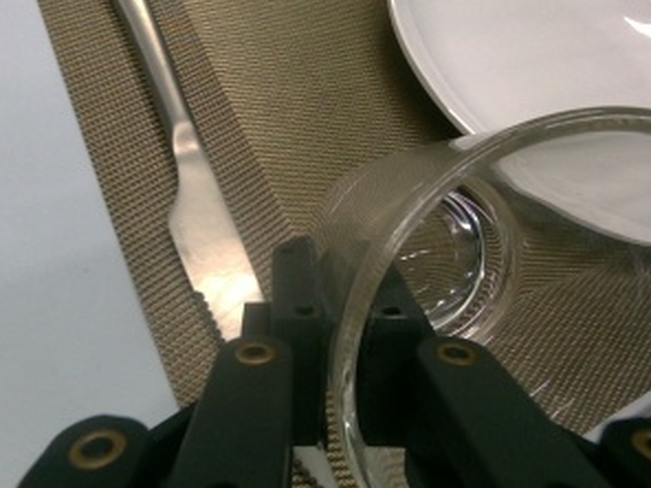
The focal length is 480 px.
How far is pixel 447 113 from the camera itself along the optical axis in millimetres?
193

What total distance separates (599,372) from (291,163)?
139mm

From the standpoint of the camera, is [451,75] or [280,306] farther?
[451,75]

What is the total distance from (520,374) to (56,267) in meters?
0.16

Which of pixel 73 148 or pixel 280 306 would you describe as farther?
pixel 73 148

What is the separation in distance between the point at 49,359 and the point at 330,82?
0.499ft

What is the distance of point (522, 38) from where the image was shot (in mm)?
260

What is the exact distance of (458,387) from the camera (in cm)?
6.6

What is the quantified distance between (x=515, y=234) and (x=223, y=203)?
0.369 ft

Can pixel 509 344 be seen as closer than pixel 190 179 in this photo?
No

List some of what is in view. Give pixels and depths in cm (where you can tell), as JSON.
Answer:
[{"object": "knife", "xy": [188, 192], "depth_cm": 15.5}, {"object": "clear glass", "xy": [517, 238]}, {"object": "woven placemat", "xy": [276, 117], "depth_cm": 18.7}]

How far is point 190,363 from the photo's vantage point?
13.5 centimetres

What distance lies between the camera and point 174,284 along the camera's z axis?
0.14 metres

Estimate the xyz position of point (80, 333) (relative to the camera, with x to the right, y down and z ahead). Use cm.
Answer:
(-6.9, 2.5, 12.8)

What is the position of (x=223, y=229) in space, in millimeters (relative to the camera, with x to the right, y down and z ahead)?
(-34, -5, 154)

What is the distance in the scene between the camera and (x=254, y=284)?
149mm

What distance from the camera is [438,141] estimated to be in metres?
0.20

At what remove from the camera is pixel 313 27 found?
21.8 centimetres
